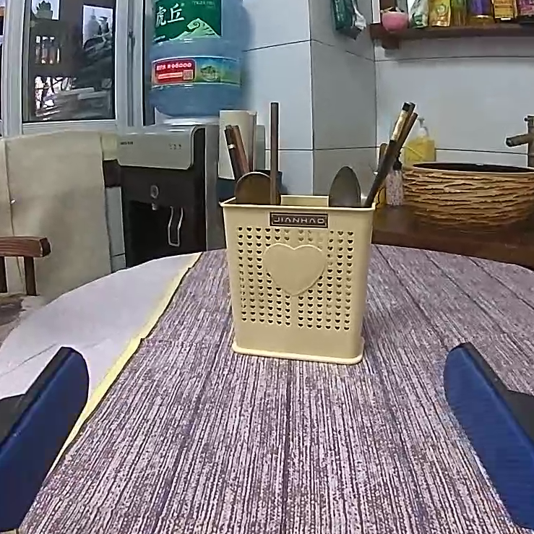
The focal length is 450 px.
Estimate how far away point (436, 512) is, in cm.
21.4
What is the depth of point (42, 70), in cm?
110.7
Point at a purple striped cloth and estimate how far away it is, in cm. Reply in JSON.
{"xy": [270, 525], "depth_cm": 21.7}
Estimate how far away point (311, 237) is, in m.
0.397
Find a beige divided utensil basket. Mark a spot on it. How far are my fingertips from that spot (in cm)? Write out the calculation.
Where the fingertips would meet: pixel (268, 344), depth ~ 12.9 cm
Beige divided utensil basket: pixel (298, 258), depth ~ 40.4 cm
Forward = object depth - fingertip depth = 40.4 - 12.9 = 27.5 cm
Right of the fingertips ~ 3.0 cm
Down from the fingertips ~ -0.4 cm
Distance = sqrt(forward**2 + right**2 + down**2) = sqrt(27.5**2 + 3.0**2 + (-0.4)**2) = 27.7 cm
